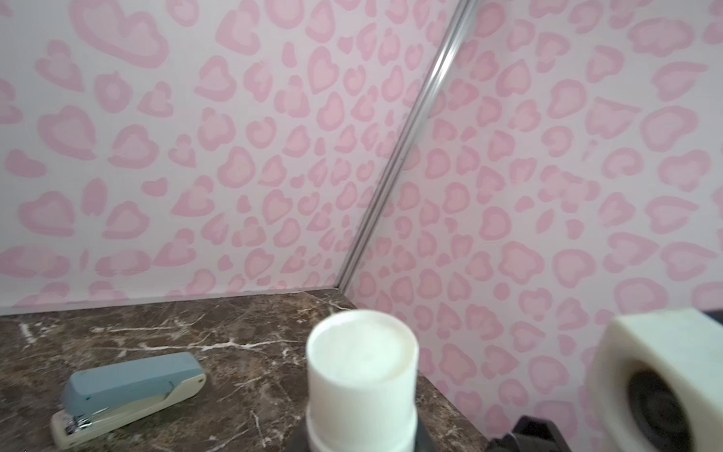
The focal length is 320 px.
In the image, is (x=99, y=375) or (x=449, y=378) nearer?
(x=99, y=375)

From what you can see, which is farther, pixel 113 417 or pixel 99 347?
pixel 99 347

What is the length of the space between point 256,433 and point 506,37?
2.853 ft

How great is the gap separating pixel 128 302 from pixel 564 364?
31.45 inches

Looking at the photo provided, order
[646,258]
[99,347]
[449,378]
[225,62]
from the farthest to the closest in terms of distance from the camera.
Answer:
[449,378] > [646,258] > [225,62] > [99,347]

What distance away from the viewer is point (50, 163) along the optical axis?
418 mm

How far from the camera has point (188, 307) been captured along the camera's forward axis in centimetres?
57.4

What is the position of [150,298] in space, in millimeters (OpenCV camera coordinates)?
(-370, 120, 555)

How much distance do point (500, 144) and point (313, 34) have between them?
445 mm

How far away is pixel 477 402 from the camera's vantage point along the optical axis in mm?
708

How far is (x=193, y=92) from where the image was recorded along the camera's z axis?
0.50 metres

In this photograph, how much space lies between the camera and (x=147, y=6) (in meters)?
0.43

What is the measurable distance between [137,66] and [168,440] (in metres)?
0.45

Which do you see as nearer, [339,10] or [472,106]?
[339,10]

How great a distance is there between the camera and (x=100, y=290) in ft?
1.70

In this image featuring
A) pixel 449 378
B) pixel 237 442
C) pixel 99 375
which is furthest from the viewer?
pixel 449 378

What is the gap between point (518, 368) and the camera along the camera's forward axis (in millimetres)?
666

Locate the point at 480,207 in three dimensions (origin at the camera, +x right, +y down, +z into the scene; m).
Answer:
(0.273, -0.037, 0.750)

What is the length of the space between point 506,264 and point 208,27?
67.5 cm

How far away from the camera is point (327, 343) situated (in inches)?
2.66

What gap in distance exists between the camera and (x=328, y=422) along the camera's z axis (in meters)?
0.06

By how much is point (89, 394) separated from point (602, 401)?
424 mm

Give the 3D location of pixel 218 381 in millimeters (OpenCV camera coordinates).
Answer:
(-215, 218, 468)
